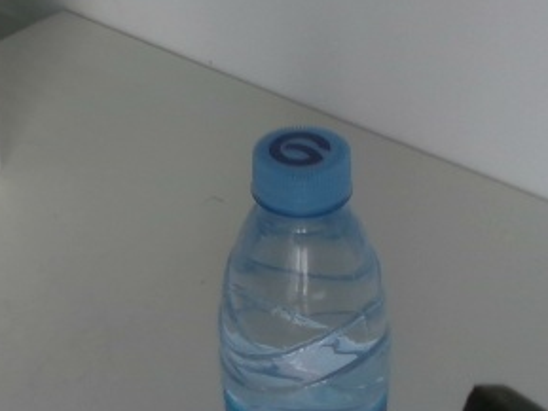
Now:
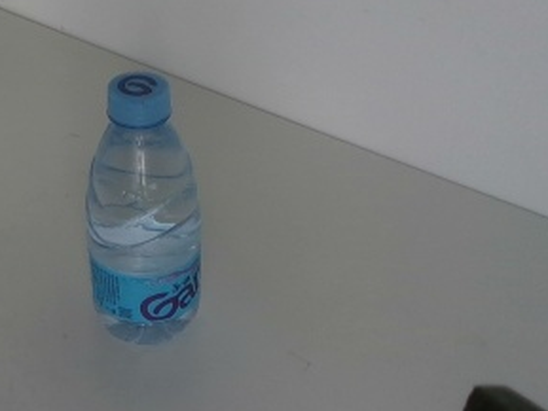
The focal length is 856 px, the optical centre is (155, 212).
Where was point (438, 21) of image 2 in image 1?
out of view
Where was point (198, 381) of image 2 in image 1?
out of view
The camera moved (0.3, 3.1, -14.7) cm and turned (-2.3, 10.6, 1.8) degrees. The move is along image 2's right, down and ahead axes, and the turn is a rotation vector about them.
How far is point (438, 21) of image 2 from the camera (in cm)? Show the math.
Match in image 1: out of view, so can't triangulate
Depth by eye ≈ 56.0 cm
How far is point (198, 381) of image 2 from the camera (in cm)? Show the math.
Match in image 1: out of view, so can't triangulate
Depth by eye ≈ 49.4 cm
